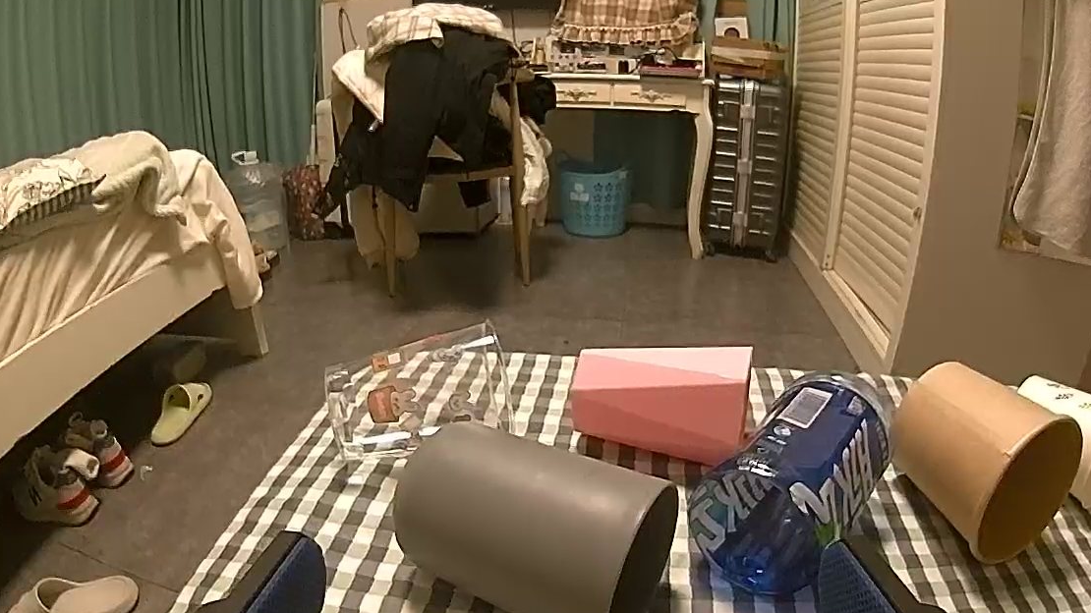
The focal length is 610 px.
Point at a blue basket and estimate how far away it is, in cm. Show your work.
Location: (590, 193)
Endpoints: (560, 198), (627, 198)
Size in the image = 627 - 560 = 67 px
Physical size ~ 29.1 cm
Distance = focal length * physical size / size in the image = 610 * 29.1 / 67 = 264.9 cm
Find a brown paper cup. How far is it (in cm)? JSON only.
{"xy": [994, 459], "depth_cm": 23.2}
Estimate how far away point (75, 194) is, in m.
0.83
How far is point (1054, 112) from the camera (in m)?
0.92
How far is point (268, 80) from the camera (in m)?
2.79
